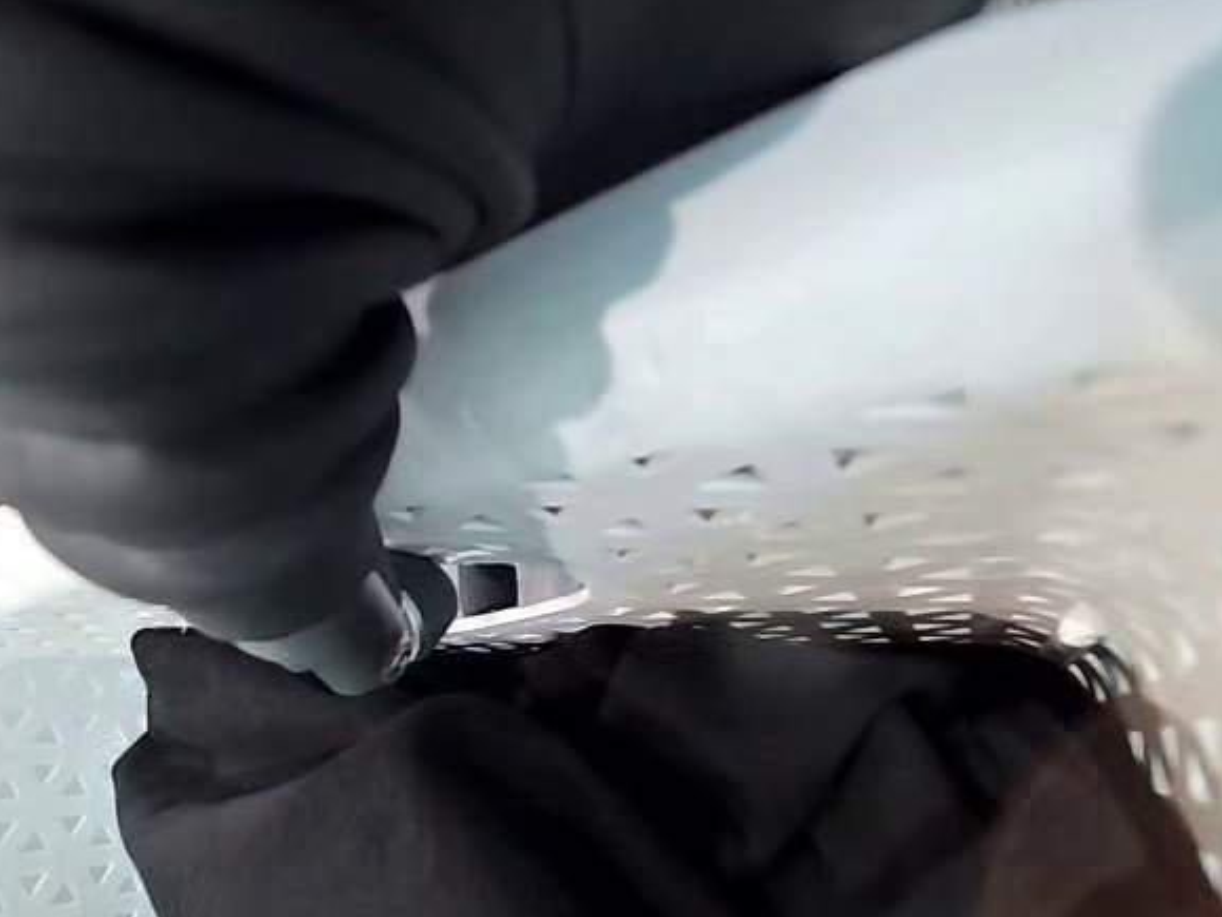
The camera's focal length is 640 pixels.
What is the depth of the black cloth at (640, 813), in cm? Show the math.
Physical span ≈ 24.4 cm
Opposite edges: (121, 813), (1174, 813)
Span in pixels = 1174 - 121 = 1053 px
Distance from the camera = focal length × physical span / span in pixels = 640 × 24.4 / 1053 = 14.8 cm
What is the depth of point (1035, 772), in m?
0.143
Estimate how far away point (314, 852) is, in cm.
13.9
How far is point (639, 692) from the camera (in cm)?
16.0
